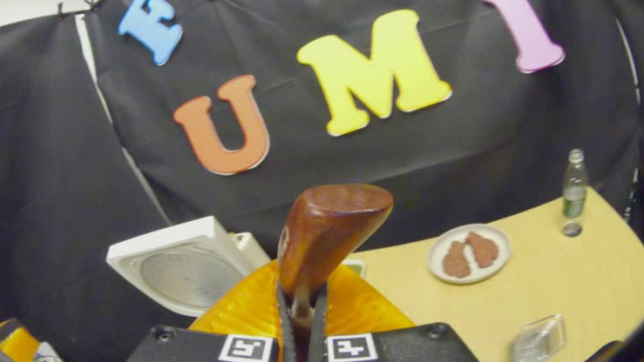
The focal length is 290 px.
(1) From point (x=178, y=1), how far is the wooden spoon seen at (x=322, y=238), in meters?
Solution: 1.018m
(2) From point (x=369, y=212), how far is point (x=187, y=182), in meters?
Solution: 0.899m
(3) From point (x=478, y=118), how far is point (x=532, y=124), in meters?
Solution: 0.185m
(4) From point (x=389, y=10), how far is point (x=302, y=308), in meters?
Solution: 0.810m
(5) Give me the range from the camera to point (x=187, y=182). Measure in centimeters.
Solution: 85.7cm
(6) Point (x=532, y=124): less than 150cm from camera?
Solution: Yes
